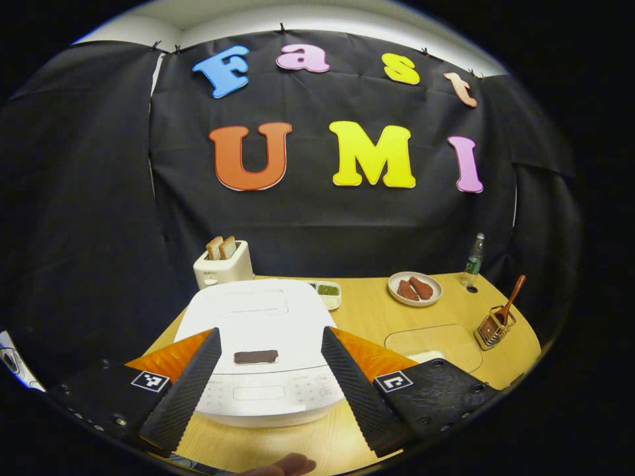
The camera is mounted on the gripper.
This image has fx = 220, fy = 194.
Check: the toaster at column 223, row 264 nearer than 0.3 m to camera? No.
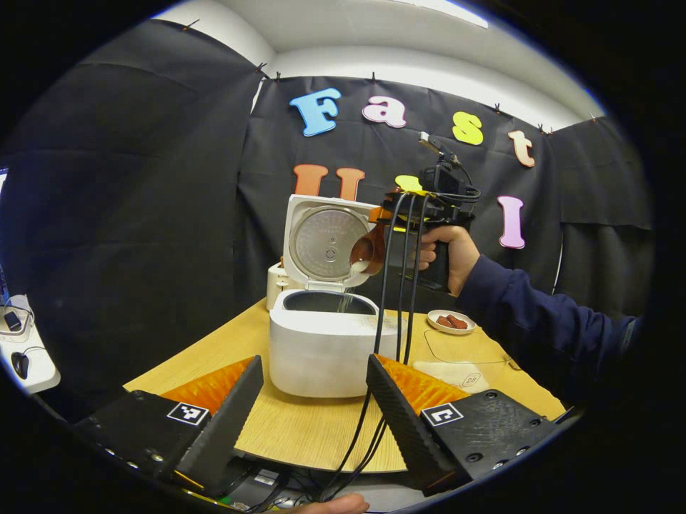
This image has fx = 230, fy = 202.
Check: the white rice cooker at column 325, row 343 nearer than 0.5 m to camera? Yes.
